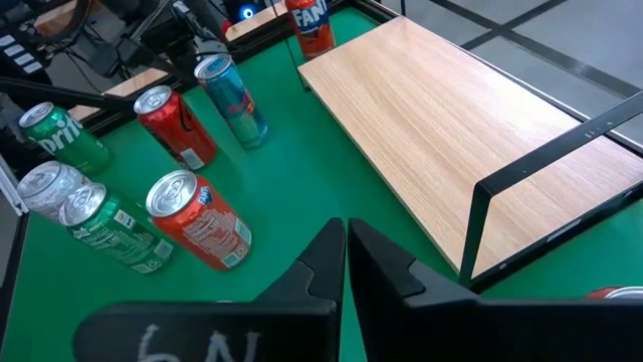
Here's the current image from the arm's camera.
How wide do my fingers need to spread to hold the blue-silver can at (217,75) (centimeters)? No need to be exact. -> 4
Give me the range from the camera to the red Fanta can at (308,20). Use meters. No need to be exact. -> 0.54
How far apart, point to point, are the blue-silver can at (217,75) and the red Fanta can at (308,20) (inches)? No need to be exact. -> 9
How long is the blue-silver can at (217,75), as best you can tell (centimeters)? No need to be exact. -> 14
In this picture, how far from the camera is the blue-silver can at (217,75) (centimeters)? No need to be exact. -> 40
